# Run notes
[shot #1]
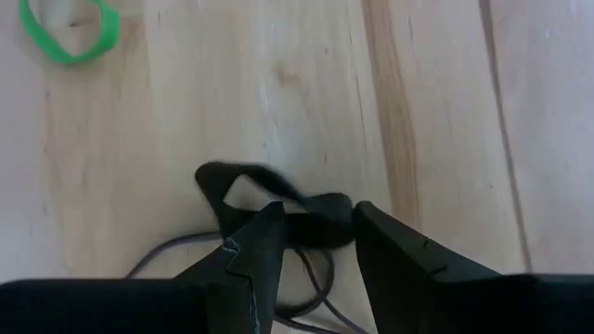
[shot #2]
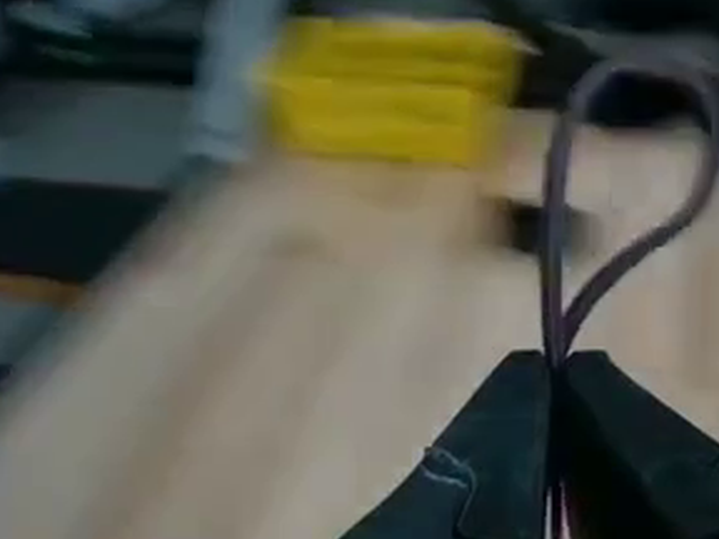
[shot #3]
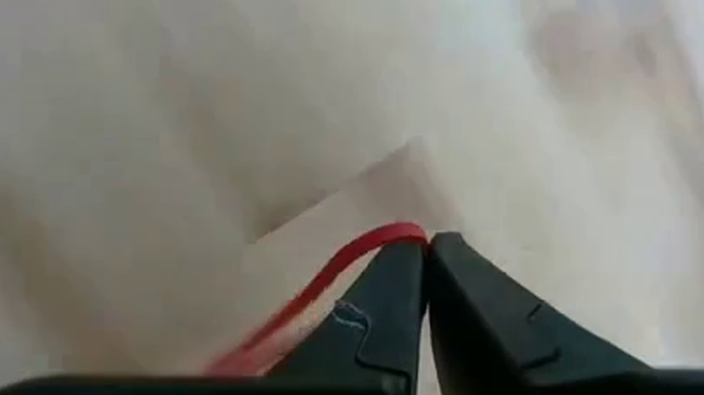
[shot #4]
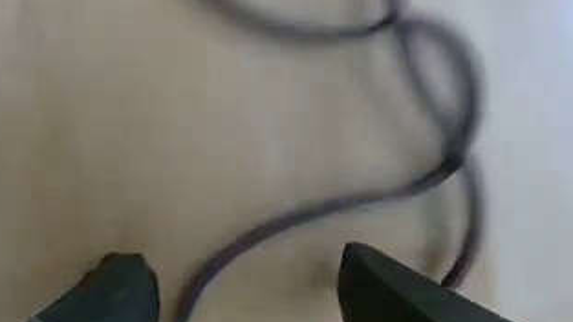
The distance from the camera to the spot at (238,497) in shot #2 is 33.2 cm.
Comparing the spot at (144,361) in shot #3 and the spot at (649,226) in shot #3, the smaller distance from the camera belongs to the spot at (144,361) in shot #3.
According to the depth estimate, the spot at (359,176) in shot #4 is 11.0 cm from the camera.
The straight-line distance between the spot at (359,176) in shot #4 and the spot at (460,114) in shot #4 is 2.3 cm.
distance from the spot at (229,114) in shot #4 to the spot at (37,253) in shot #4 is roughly 3.9 cm
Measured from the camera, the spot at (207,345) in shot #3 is 12.2 cm away.
